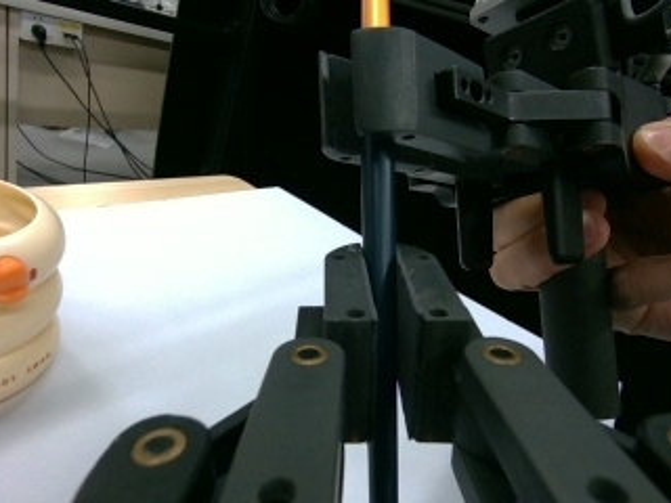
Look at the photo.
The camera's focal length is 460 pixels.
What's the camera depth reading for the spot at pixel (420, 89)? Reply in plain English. Approximately 8 centimetres.
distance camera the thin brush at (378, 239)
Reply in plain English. It's about 9 centimetres away.
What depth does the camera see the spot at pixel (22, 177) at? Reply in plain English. About 177 centimetres.
